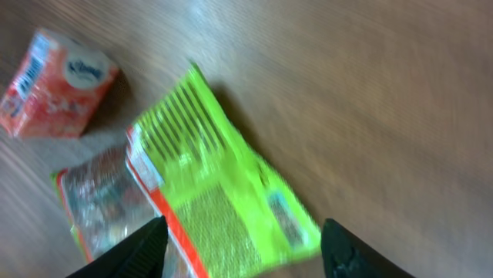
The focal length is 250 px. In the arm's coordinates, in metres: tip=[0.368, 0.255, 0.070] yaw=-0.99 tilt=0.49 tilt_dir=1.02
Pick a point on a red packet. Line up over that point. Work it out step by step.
Red packet: pixel (65, 74)
Where the gripper would land: (268, 192)
Offset right in the picture ≈ -0.135 m
Offset up in the picture ≈ 0.079 m
Picture right, in the arm's axes = (cos(yaw), sin(yaw)) = (cos(-0.99), sin(-0.99)) = (0.549, -0.836)
Picture up, in the arm's axes = (-sin(yaw), cos(yaw)) = (0.836, 0.549)
Move = offset right × picture right + offset up × picture up = -0.135 × (0.549, -0.836) + 0.079 × (0.836, 0.549) = (-0.008, 0.156) m
Goal = tip + move = (0.368, 0.255) + (-0.008, 0.156) = (0.360, 0.411) m
Length of the move = √((-0.008)² + 0.156²) = 0.156 m
Lined up before the move (within 0.02 m)? 0.156 ≥ 0.02, so no
